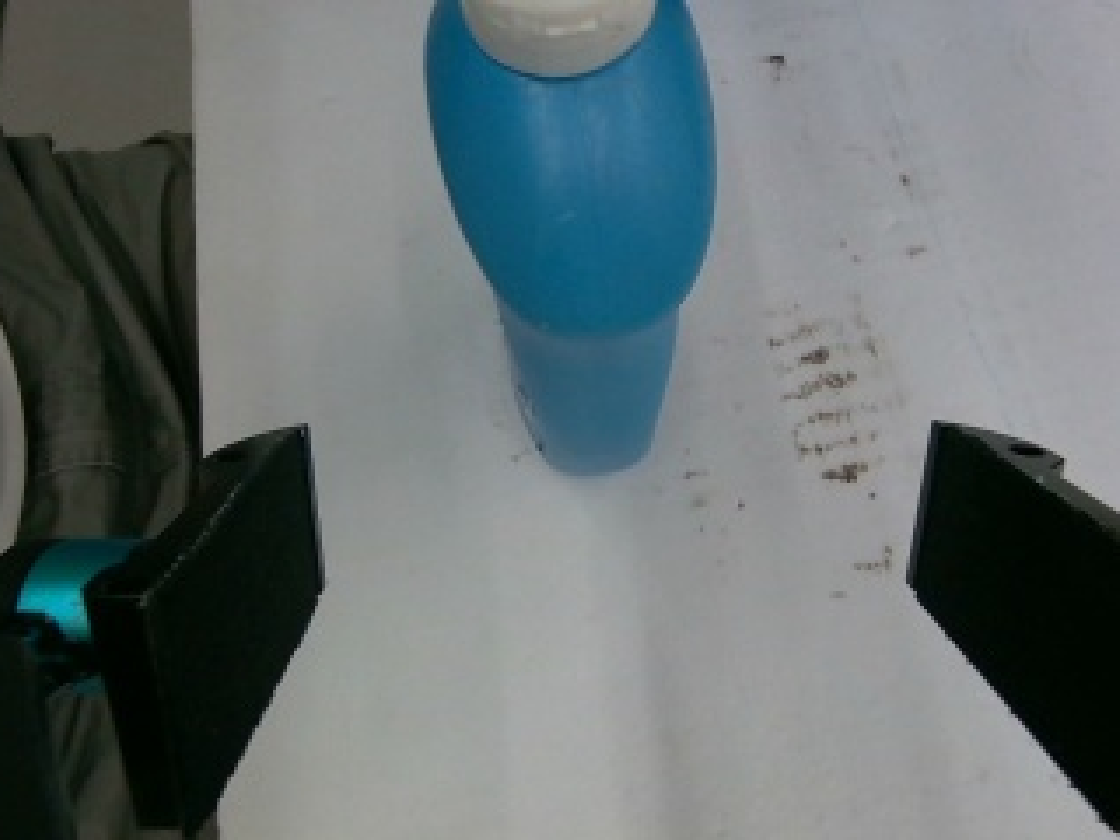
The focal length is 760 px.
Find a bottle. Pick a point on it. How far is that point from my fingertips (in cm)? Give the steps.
Where the fingertips would meet: pixel (594, 464), depth ~ 11.2 cm
Bottle: pixel (589, 211), depth ~ 13.4 cm
Ahead = object depth - fingertip depth = 13.4 - 11.2 = 2.2 cm
Right of the fingertips ~ 0.1 cm
Down from the fingertips ~ -4.3 cm
Distance = sqrt(ahead**2 + right**2 + down**2) = sqrt(2.2**2 + 0.1**2 + (-4.3)**2) = 4.8 cm
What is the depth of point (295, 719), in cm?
26.8
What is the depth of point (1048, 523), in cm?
7.8
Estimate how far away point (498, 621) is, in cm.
27.1
